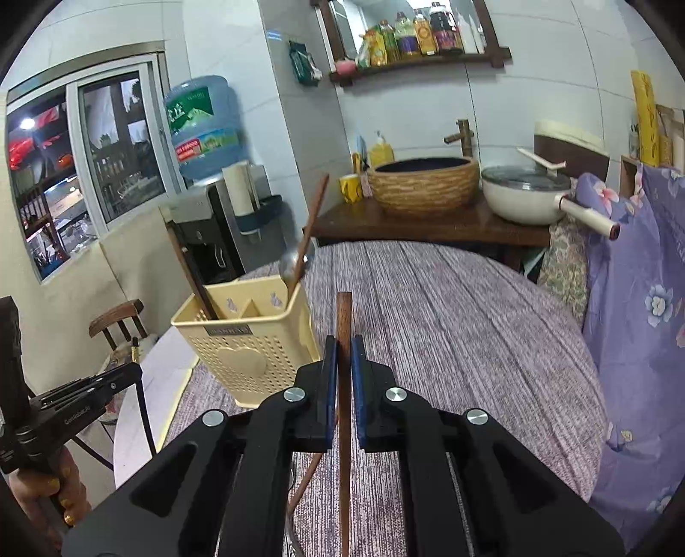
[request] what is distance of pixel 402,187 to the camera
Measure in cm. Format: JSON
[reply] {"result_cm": 70.2}
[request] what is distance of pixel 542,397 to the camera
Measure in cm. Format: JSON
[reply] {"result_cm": 21.7}
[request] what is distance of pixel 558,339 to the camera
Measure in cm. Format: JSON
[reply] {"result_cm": 27.6}
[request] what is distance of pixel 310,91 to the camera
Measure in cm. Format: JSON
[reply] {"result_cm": 85.4}
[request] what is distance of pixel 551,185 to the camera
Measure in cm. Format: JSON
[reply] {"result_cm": 47.6}
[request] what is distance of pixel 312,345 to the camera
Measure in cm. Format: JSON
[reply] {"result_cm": 27.1}
